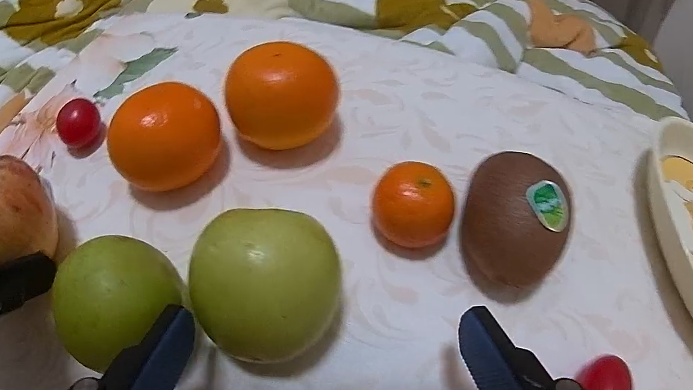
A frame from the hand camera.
If the camera were focused on the small orange fruit located at (281, 90), would switching to the green apple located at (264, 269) mean focusing farther away?
no

Suppose a coordinate system puts the small orange fruit located at (281, 90) at a lower x than the brown kiwi. Toward which image side, right or left, does x increase?
right

A tight bounding box around the brown kiwi must grow to also include the green apple. Which side edge has to be pushed outward, the left or right one?
left

If a sonar at the camera pinged, whose echo would come back last, the green apple or the small orange fruit located at (281, 90)?
the small orange fruit

